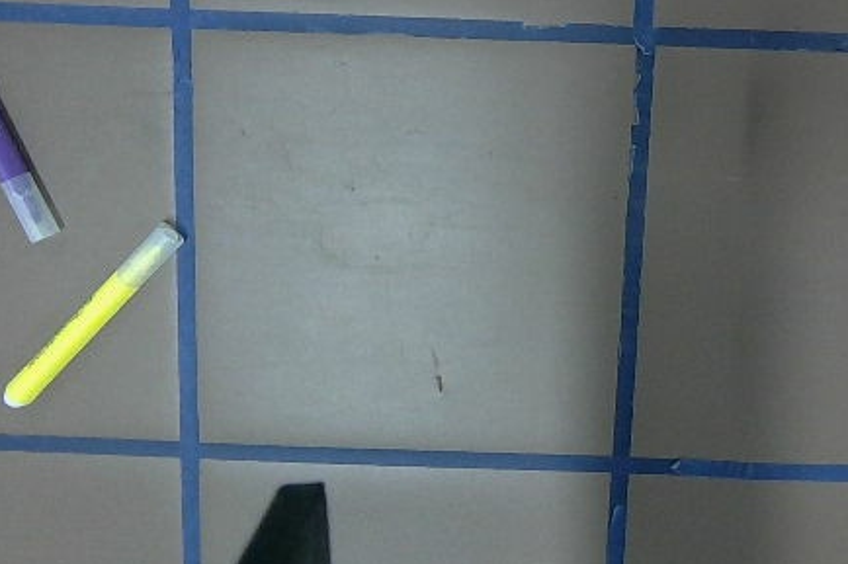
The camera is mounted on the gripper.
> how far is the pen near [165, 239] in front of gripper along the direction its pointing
Around 32.0 cm
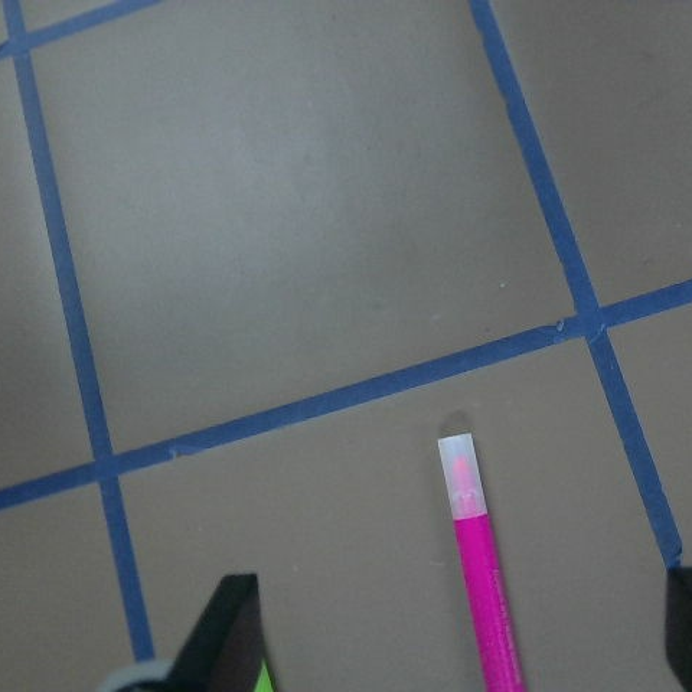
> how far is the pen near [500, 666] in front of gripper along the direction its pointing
Around 11.0 cm
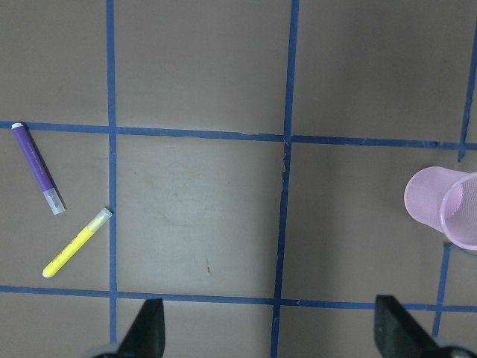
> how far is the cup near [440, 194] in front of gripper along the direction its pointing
Around 24.4 cm
